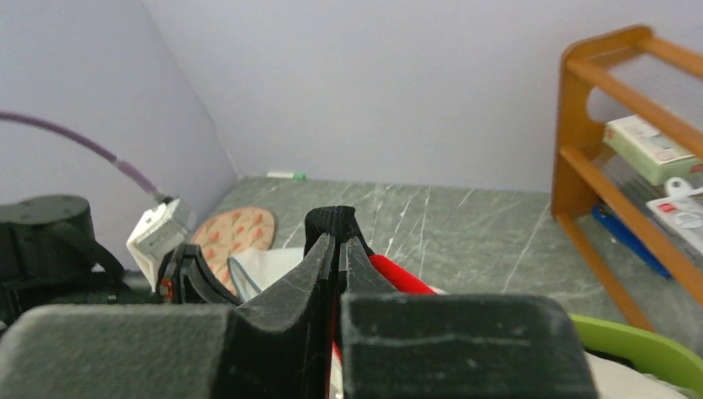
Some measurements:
distance camera point (516, 259) The camera is separated from point (516, 259) by 0.612 m.
what depth is point (418, 365) at Looking through the camera, point (418, 365) is about 0.030 m away.
Find the depth of point (486, 176). From the viewpoint of this photo, point (486, 176) is 0.739 m away.
